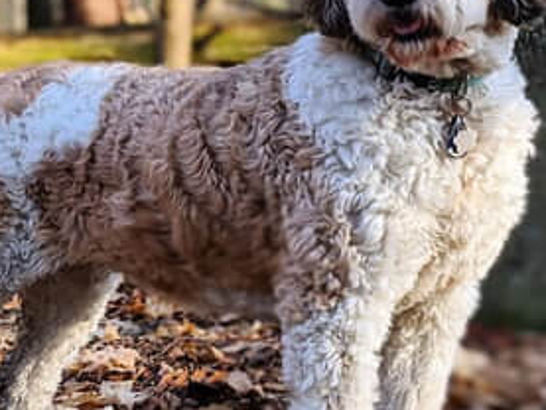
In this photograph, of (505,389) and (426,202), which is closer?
(426,202)

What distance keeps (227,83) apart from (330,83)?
322 mm

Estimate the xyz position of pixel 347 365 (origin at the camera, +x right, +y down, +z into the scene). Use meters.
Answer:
(0.20, 0.44, 3.35)

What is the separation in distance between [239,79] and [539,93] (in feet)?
7.14

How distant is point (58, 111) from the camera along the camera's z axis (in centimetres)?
345

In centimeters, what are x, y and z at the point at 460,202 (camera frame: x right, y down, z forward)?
(50, -1, 333)

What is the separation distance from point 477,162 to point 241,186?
2.11ft

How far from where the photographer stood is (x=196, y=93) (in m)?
3.43

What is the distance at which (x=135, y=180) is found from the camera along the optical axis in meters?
3.39

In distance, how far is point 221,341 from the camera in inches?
143

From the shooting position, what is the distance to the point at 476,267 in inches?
140

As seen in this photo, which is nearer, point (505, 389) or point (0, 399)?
point (0, 399)

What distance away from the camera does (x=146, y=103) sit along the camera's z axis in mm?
3445

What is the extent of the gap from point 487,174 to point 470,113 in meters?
0.18

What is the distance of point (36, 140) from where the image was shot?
341 centimetres

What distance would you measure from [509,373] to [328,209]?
365cm

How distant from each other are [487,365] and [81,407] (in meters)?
3.68

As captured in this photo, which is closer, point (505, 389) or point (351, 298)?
point (351, 298)

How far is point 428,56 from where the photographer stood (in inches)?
124

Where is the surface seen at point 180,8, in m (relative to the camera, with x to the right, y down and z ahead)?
(-0.36, -0.77, 4.75)

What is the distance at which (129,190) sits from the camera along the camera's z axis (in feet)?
11.1
